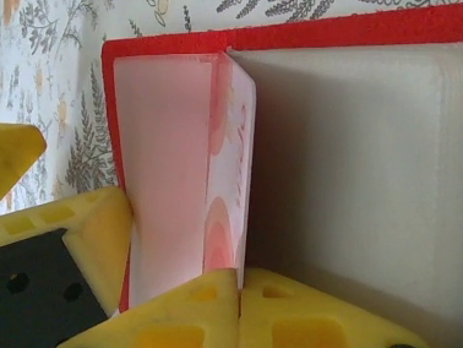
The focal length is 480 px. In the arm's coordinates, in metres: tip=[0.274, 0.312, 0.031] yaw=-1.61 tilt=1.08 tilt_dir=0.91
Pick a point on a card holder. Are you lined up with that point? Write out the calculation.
Card holder: at (376, 186)
Spot straight below the gripper: (309, 280)
Offset right in the image ≈ 0.028 m
Offset up in the image ≈ 0.021 m
Image right, in the arm's axes = (cos(yaw), sin(yaw)) = (cos(-1.61), sin(-1.61)) = (-0.039, -0.999)
Image up, in the arm's axes = (-sin(yaw), cos(yaw)) = (0.999, -0.039)
Move = offset right × image right + offset up × image up = 0.028 × (-0.039, -0.999) + 0.021 × (0.999, -0.039) = (0.020, -0.029) m
Target = tip + move = (0.274, 0.312) + (0.020, -0.029) = (0.294, 0.283) m
Length of the move = √(0.020² + (-0.029)²) = 0.035 m
Lined up (within 0.02 m)? 0.035 ≥ 0.02, so no
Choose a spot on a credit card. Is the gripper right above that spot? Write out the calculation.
Credit card: at (229, 151)
Spot straight below the gripper: (309, 280)
Offset right in the image ≈ -0.009 m
Offset up in the image ≈ 0.028 m
Image right, in the arm's axes = (cos(yaw), sin(yaw)) = (cos(-1.61), sin(-1.61)) = (-0.039, -0.999)
Image up, in the arm's axes = (-sin(yaw), cos(yaw)) = (0.999, -0.039)
Move = offset right × image right + offset up × image up = -0.009 × (-0.039, -0.999) + 0.028 × (0.999, -0.039) = (0.028, 0.008) m
Target = tip + move = (0.274, 0.312) + (0.028, 0.008) = (0.302, 0.320) m
Length of the move = √(0.028² + 0.008²) = 0.029 m
Lined up (within 0.02 m)? 0.029 ≥ 0.02, so no
